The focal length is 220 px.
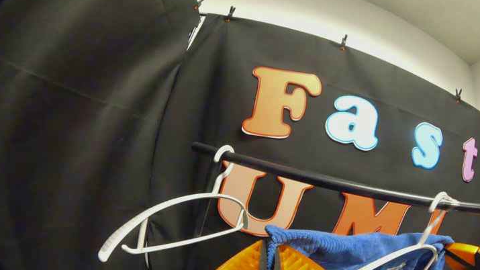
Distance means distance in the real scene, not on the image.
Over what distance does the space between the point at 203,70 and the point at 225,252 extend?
0.819 m

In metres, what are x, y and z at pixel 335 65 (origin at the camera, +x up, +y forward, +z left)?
(0.347, 0.824, -0.408)

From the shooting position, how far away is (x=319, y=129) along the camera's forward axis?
0.751 meters

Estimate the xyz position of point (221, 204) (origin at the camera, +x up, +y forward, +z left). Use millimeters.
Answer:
(-279, 728, 73)

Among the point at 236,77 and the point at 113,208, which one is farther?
the point at 236,77

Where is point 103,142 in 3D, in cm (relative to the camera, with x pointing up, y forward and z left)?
(-2.0, 52.5, 39.3)

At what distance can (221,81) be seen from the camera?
831 millimetres

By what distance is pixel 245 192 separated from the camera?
2.387ft

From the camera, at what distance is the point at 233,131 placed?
77.6 centimetres

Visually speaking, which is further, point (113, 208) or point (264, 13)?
point (264, 13)

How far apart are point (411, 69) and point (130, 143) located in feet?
4.533

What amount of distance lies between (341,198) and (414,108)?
1.853ft

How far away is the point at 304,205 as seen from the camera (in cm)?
67.8

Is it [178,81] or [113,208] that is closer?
[113,208]

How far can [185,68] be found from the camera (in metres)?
0.850

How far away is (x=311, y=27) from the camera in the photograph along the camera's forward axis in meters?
0.929

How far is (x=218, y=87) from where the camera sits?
830 millimetres

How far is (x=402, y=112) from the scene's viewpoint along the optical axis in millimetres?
713

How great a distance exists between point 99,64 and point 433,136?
1.237 m

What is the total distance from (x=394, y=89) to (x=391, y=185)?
480 mm

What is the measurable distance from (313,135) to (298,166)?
0.472 feet
